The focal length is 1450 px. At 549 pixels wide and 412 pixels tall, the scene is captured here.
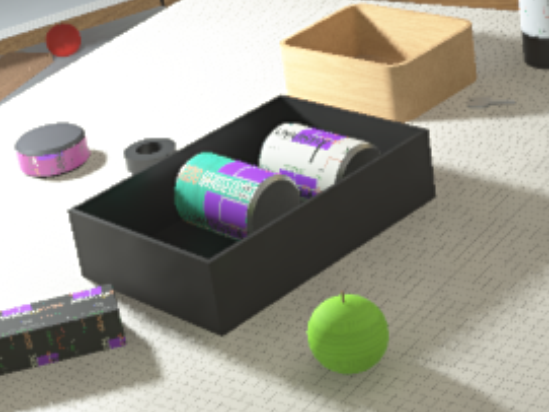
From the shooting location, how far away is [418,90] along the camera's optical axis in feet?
5.34

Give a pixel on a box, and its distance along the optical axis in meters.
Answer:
(17,337), 1.262 meters

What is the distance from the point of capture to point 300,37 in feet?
5.71

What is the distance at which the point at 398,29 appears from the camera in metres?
1.77

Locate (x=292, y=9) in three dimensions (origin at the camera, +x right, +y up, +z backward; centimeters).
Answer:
(2.5, 27.3, -201.9)

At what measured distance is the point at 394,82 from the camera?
63.33 inches

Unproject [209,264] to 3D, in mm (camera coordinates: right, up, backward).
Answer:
(-56, -51, -1251)

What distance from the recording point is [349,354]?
1.17 meters

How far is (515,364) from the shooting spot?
3.901 feet

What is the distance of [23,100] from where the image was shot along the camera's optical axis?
1.86 m

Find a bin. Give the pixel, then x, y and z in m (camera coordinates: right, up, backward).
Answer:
(387, 45), at (0.138, 0.196, -1.790)

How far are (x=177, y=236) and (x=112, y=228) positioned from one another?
132 mm

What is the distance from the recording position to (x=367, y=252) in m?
1.38
